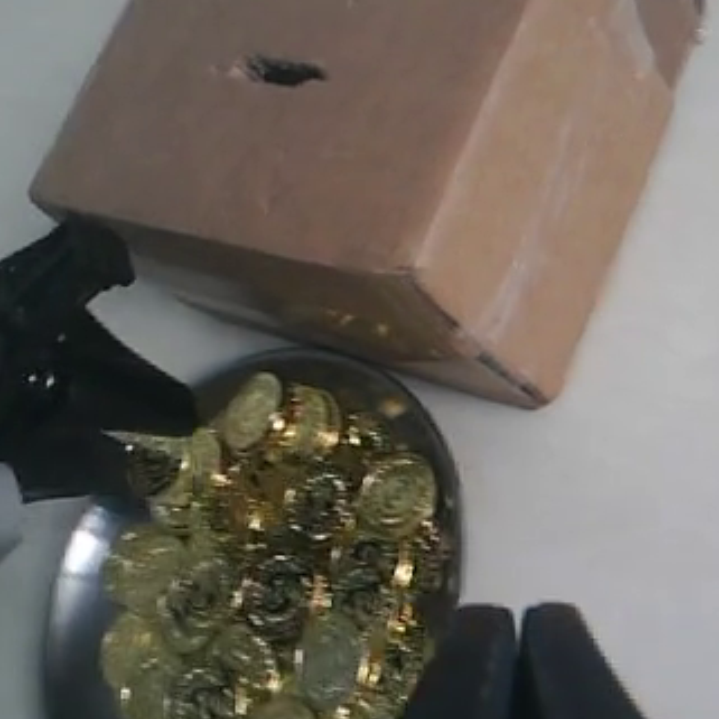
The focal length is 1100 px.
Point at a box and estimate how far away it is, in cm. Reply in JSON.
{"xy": [368, 131], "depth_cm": 35.9}
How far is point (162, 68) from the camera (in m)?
0.424
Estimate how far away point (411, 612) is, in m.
0.392
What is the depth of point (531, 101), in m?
0.359
